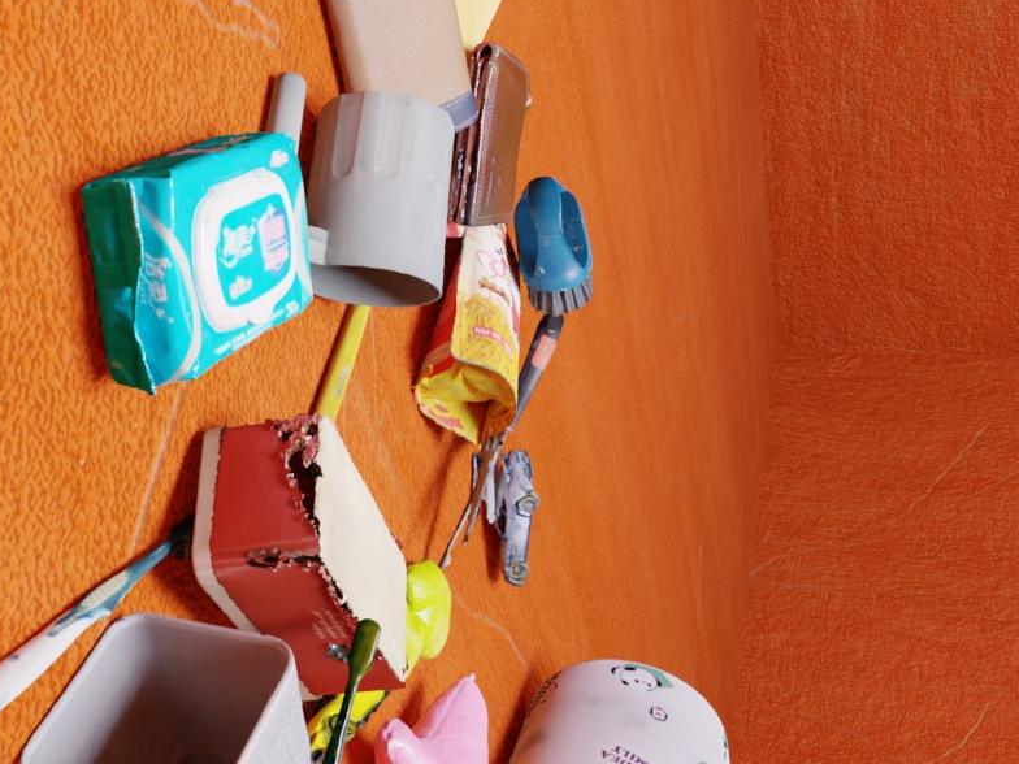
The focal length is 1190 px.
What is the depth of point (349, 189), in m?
0.620
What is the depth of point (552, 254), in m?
0.893
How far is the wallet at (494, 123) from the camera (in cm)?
82.7
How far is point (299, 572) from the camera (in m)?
0.570
